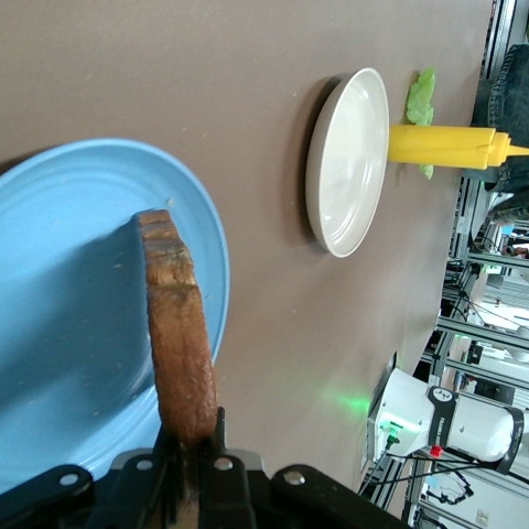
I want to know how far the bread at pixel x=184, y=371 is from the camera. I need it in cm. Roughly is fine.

approx. 13 centimetres

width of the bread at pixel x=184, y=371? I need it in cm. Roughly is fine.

approx. 2 centimetres

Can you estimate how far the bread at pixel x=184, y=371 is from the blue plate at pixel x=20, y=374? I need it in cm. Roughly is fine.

approx. 12 centimetres

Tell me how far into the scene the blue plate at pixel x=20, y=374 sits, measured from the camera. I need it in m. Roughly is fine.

approx. 0.21 metres

